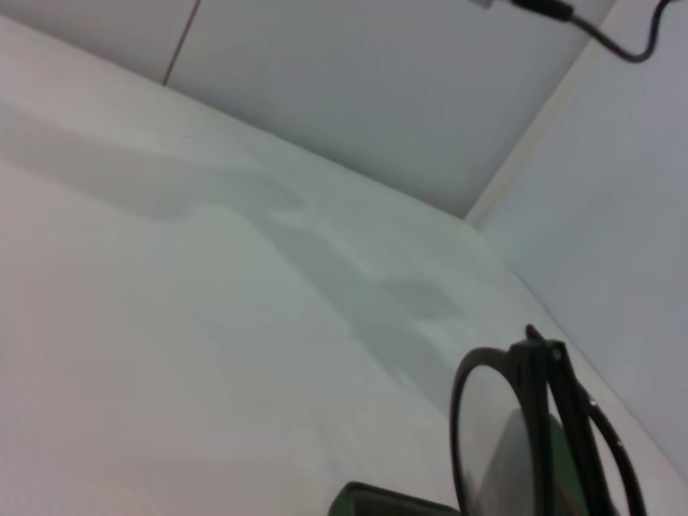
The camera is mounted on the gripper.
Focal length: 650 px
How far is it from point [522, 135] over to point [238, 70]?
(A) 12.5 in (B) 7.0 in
A
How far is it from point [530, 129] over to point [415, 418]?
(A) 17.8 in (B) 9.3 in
A
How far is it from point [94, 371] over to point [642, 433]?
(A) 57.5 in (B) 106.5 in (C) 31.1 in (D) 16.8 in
D
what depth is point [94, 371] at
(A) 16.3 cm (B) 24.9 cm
B
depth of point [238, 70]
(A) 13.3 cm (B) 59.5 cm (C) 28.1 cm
B
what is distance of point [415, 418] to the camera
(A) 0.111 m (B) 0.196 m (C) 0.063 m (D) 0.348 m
D
